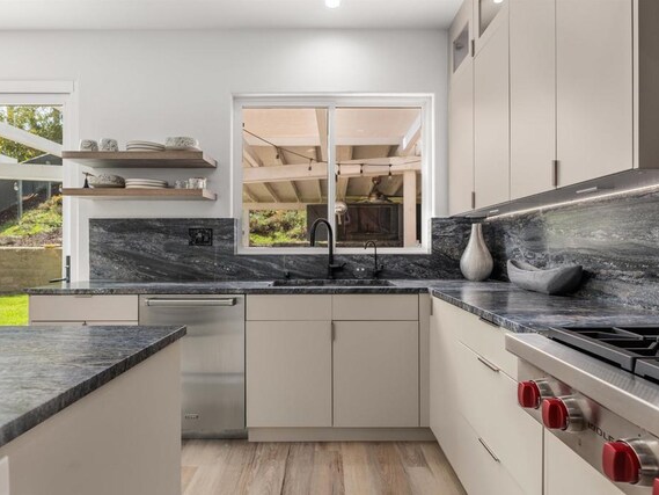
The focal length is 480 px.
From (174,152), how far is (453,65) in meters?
1.87

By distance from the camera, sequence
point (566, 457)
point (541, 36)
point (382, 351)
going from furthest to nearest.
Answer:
point (382, 351) → point (541, 36) → point (566, 457)

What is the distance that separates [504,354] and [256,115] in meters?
2.53

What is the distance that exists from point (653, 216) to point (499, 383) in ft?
2.60

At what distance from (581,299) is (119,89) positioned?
10.2 feet

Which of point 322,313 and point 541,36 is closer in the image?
point 541,36

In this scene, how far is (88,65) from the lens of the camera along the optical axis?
10.7 ft

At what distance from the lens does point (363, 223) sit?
3391 mm

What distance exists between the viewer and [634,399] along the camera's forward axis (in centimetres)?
75

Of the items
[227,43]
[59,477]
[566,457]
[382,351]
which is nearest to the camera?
[59,477]

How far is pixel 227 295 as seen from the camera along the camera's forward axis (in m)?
2.68

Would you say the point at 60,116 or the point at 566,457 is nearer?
the point at 566,457

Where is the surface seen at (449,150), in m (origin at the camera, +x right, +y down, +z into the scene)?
(0.81, -0.65, 3.19)

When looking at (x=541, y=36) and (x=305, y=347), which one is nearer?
(x=541, y=36)

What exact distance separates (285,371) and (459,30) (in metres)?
2.30

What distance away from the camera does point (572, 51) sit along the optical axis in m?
1.56

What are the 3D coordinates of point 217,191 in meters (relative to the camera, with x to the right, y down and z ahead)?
(-0.77, -0.38, 3.26)

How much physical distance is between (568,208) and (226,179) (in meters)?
2.12

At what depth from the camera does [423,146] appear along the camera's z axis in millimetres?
3387

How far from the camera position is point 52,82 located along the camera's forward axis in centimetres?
330

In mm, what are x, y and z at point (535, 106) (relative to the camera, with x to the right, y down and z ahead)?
(797, -547, 1834)

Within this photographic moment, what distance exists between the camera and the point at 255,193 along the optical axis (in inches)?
134

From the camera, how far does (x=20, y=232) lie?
132 inches
